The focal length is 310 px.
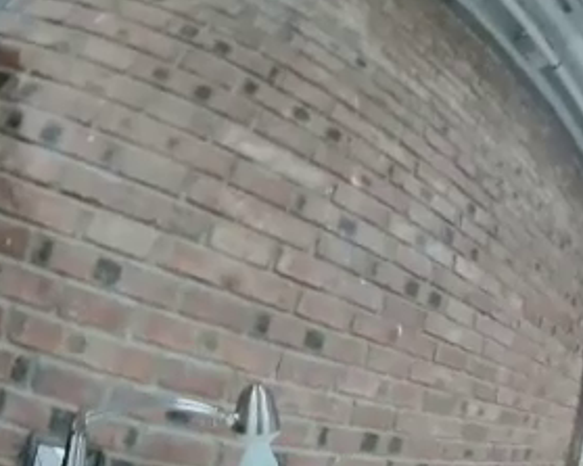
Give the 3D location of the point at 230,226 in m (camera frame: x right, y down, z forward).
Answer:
(-0.101, -0.012, 0.546)

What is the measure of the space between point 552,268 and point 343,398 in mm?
974

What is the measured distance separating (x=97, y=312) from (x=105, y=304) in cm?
1.7

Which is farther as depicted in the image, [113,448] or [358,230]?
[358,230]

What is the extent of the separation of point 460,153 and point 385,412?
0.720m

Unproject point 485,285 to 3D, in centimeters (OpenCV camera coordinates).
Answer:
(52.4, 12.0, 74.9)

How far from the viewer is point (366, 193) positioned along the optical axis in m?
0.666

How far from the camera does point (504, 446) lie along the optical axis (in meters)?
0.647

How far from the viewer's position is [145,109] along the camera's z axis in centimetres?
54.8

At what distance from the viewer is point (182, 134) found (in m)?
0.559

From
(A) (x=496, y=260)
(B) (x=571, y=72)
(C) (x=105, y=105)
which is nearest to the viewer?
(C) (x=105, y=105)

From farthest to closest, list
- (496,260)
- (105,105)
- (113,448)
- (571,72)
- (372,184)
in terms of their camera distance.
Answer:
(571,72) → (496,260) → (372,184) → (105,105) → (113,448)

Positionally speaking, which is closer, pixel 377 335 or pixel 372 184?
pixel 377 335

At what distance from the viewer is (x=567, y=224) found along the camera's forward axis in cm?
104.9

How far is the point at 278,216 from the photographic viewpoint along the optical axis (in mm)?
582

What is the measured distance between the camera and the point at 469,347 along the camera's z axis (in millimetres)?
676

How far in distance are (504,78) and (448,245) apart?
85.6 centimetres

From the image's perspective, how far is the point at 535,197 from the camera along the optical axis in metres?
0.965

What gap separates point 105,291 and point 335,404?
1.424ft

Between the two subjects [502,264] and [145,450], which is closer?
[145,450]

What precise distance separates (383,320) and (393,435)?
0.834ft

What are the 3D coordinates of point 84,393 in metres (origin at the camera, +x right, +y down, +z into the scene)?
(-0.317, 0.213, 0.397)

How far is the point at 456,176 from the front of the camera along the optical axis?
0.795 m
